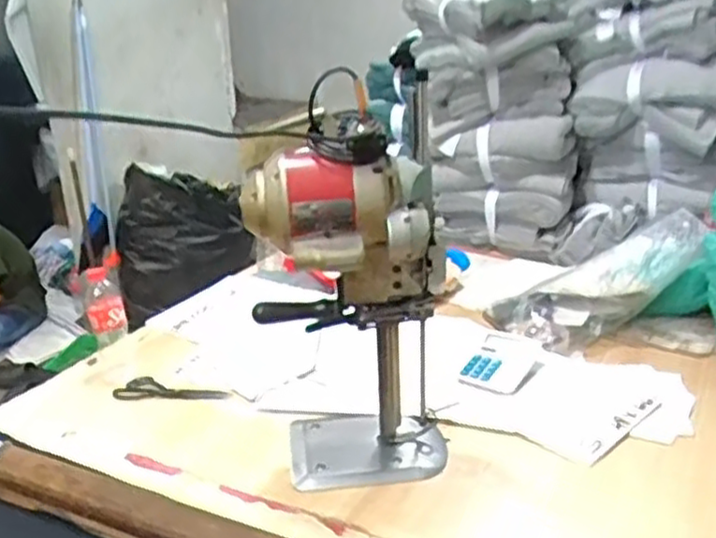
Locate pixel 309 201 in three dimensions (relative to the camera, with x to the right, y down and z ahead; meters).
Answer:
(-0.069, -0.096, 1.046)

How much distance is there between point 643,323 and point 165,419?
99.9cm

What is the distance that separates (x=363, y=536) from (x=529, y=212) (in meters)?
1.272

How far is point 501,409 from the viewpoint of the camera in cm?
133.4

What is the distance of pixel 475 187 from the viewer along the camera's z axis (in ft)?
7.053

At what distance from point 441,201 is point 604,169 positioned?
49.3cm

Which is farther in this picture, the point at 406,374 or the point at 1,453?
the point at 406,374

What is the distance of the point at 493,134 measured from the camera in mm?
1956

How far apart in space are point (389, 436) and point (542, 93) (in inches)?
49.87

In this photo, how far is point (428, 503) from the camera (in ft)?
3.824

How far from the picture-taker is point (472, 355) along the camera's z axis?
1458 mm

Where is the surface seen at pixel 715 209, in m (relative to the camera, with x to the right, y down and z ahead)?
(0.690, -0.115, 1.433)

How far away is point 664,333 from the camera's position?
1.577m

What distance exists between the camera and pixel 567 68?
6.700ft

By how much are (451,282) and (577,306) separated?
322 mm

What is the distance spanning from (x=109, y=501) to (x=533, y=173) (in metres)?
1.491

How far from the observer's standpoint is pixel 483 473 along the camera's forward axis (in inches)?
47.01

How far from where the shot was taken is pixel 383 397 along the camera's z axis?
49.89 inches

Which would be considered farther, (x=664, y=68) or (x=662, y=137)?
(x=662, y=137)

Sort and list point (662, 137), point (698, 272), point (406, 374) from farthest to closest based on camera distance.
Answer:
point (662, 137)
point (698, 272)
point (406, 374)

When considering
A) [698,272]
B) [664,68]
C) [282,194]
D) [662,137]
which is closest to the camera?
[282,194]

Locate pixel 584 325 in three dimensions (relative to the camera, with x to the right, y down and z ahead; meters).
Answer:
(0.480, 0.120, 1.572)

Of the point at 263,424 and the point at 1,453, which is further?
the point at 263,424
